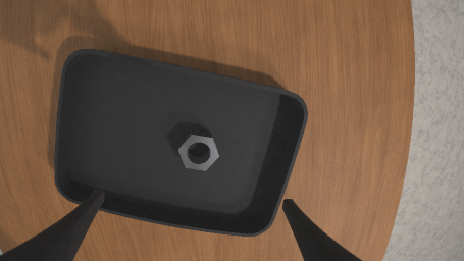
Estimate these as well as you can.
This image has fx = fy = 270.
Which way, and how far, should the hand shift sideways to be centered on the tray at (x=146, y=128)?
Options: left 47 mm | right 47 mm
left 47 mm
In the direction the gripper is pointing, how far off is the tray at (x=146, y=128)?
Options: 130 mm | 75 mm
130 mm
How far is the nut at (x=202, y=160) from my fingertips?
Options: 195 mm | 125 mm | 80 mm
125 mm
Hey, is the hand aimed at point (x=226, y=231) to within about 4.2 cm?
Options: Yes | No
No
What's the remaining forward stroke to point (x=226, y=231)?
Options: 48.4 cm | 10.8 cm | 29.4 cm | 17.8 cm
10.8 cm
